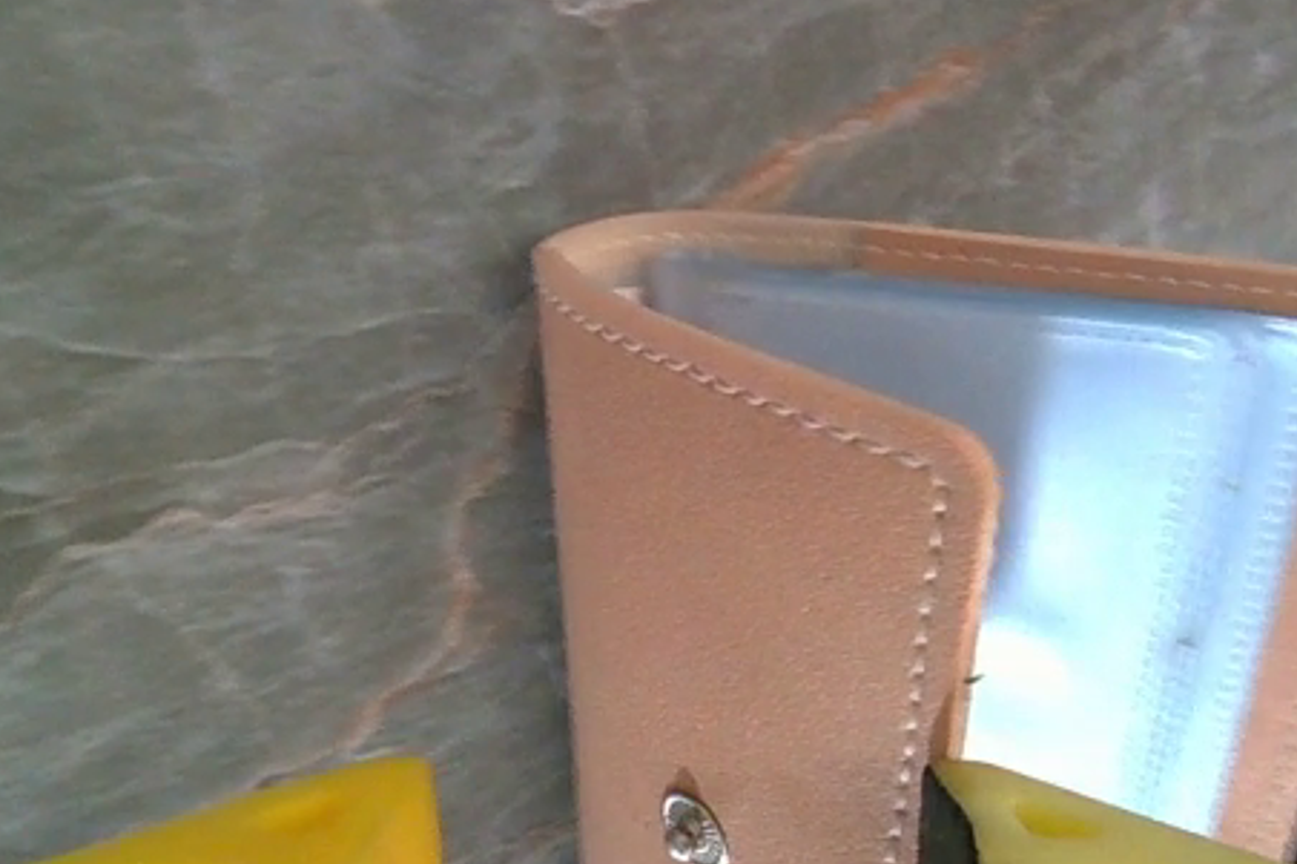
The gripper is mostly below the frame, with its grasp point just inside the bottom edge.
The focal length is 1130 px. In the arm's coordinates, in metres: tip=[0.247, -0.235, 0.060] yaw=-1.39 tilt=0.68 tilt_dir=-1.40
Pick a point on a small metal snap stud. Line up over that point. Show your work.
Small metal snap stud: pixel (692, 828)
Going straight down, the gripper lands at: (398, 568)
Gap right in the image ≈ 0.013 m
Gap up in the image ≈ -0.019 m
Image right, in the arm's axes = (cos(yaw), sin(yaw)) = (cos(-1.39), sin(-1.39)) = (0.180, -0.984)
Image up, in the arm's axes = (-sin(yaw), cos(yaw)) = (0.984, 0.180)
Move = gap right × image right + gap up × image up = 0.013 × (0.180, -0.984) + (-0.019) × (0.984, 0.180) = (-0.016, -0.016) m
Target = tip + move = (0.247, -0.235) + (-0.016, -0.016) = (0.231, -0.251) m
Length of the move = √((-0.016)² + (-0.016)²) = 0.023 m
Already lined up (within 0.02 m)? 0.023 ≥ 0.02, so no
